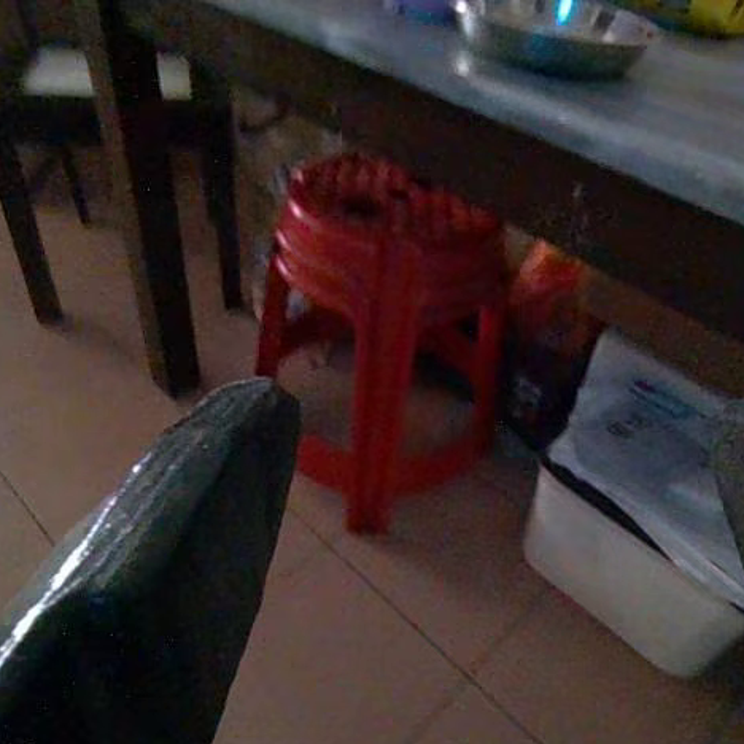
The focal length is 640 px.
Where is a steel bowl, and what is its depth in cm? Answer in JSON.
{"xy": [565, 38], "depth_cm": 41.2}
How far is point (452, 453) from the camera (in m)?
0.967
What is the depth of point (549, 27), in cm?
51.0
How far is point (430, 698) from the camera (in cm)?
82.0
